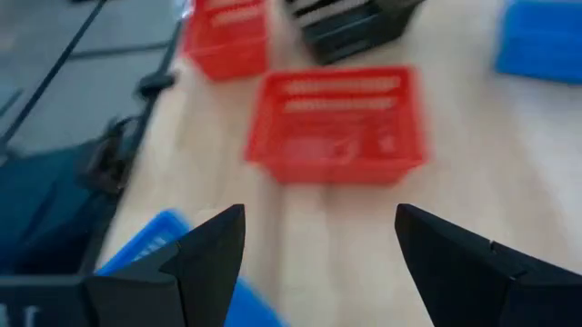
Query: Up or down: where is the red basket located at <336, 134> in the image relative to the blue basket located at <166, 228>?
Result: Up.
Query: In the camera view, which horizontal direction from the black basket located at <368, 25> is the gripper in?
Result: Left.
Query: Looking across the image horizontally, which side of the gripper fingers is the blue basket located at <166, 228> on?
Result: Left.
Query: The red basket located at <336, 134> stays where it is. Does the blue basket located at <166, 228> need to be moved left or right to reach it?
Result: Right.
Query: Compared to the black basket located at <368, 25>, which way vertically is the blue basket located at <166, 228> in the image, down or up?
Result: Down.
